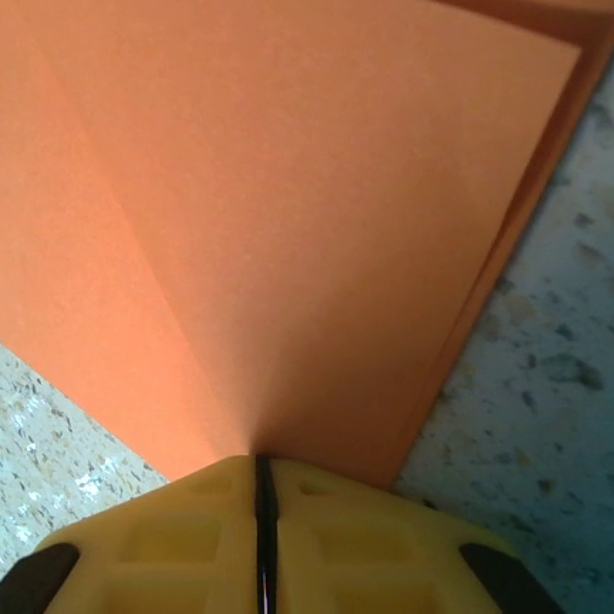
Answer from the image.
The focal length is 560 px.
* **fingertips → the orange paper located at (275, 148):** 0.056m
